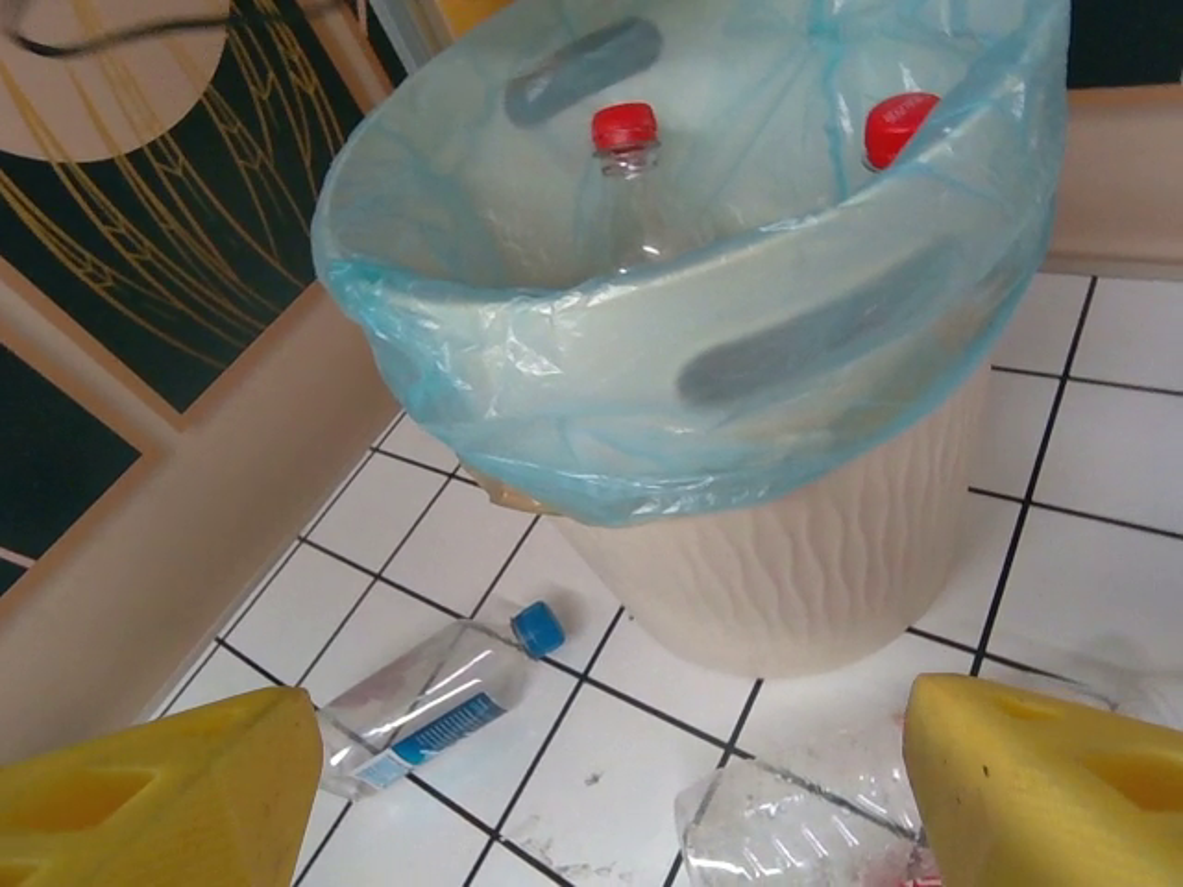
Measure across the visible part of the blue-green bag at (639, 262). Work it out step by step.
True span ≈ 23.3 cm
Edge pixels: (315, 262), (1039, 262)
Span in pixels = 1039 − 315 = 724 px
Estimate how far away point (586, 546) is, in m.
0.32
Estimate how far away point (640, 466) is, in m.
0.22
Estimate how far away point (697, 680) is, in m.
0.42
